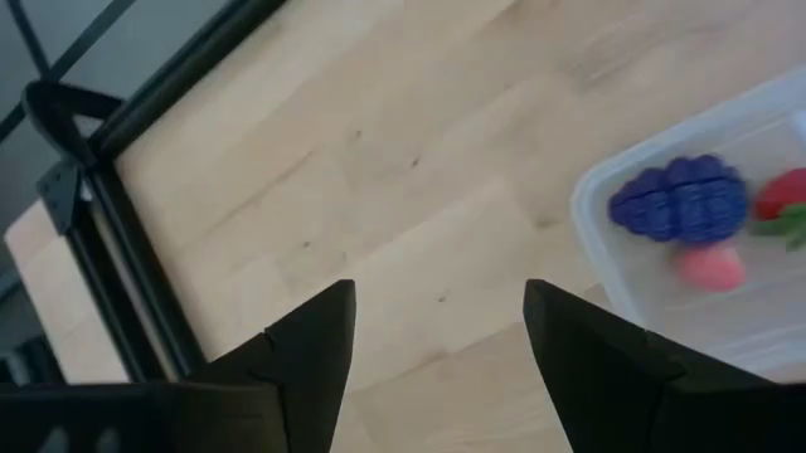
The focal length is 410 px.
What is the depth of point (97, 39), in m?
1.54
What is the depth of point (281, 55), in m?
0.33
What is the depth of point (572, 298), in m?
0.09
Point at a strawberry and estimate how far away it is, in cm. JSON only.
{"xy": [782, 194], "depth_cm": 21.4}
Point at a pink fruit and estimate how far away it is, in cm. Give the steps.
Pixel: (709, 264)
Opposite edges: (707, 247), (714, 291)
Apparent span = √((714 - 707)² + (291 - 247)²) = 45 px
Actual span ≈ 2.5 cm
Depth = focal length · actual span / apparent span = 410 · 2.5 / 45 = 22.8 cm
